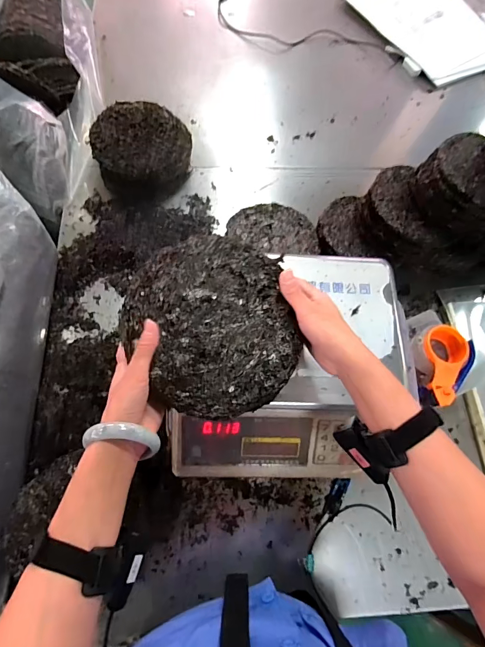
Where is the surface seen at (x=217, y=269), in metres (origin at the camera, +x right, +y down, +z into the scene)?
(-0.030, -0.064, 0.443)

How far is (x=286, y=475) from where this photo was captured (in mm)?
551

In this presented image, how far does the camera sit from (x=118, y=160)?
0.843 metres

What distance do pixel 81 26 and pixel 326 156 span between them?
822 mm

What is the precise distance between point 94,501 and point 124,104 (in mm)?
895

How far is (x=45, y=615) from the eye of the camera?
0.930 ft

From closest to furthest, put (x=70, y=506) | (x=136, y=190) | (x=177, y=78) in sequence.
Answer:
(x=70, y=506), (x=136, y=190), (x=177, y=78)

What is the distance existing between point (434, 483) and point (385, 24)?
1.436 meters

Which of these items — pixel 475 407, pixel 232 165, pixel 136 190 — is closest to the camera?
pixel 475 407

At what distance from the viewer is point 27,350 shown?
68.4cm

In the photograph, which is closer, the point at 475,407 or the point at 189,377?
the point at 189,377

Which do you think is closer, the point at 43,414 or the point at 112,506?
the point at 112,506

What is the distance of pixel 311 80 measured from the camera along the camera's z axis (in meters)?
1.134

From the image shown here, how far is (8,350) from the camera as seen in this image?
25.34 inches

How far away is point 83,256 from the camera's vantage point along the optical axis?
85.6 centimetres

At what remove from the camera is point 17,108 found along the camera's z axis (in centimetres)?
83.5

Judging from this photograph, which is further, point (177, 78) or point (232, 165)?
point (177, 78)

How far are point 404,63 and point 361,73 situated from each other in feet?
0.492

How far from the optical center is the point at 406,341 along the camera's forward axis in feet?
2.212

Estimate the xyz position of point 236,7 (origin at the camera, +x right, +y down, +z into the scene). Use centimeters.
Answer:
(-1.9, -103.5, 122.3)

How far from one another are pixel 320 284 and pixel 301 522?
45.6 cm

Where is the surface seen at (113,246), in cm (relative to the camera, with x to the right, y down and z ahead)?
(-29.5, -17.6, 85.1)

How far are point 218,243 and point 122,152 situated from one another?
548 mm
